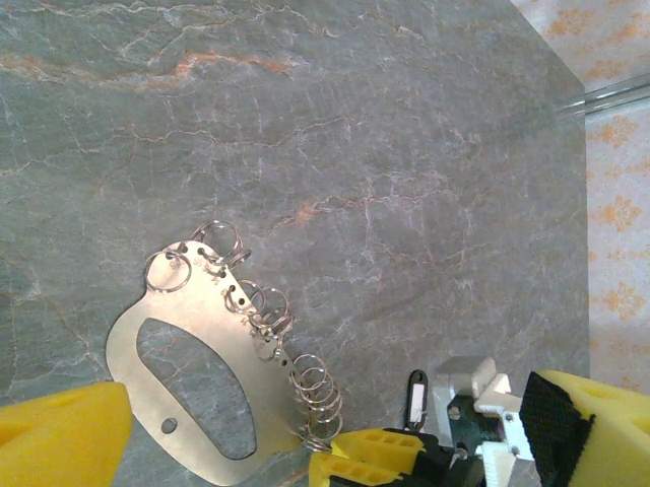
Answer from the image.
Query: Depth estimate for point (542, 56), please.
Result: 56.1 centimetres
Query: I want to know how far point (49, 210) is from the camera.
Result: 17.9 centimetres
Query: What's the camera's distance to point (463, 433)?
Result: 18.8 centimetres
